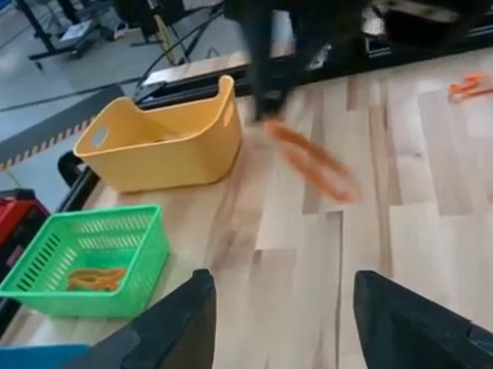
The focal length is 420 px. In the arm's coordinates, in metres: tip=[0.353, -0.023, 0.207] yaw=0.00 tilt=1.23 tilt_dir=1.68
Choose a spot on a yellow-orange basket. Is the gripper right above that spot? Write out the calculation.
Yellow-orange basket: at (164, 147)
Where the gripper would land: below the picture
Gap right in the picture ≈ -0.149 m
Gap up in the picture ≈ 0.342 m
Picture right, in the arm's axes = (cos(yaw), sin(yaw)) = (cos(0.00), sin(0.00)) = (1.000, 0.000)
Picture up, in the arm's axes = (-sin(yaw), cos(yaw)) = (0.000, 1.000)
Move = gap right * picture right + gap up * picture up = -0.149 * (1.000, 0.000) + 0.342 * (0.000, 1.000) = (-0.149, 0.342) m
Target = tip + move = (0.353, -0.023) + (-0.149, 0.342) = (0.204, 0.319) m
Length of the move = sqrt((-0.149)^2 + 0.342^2) = 0.373 m
Lined up (within 0.02 m)? 0.373 >= 0.02, so no
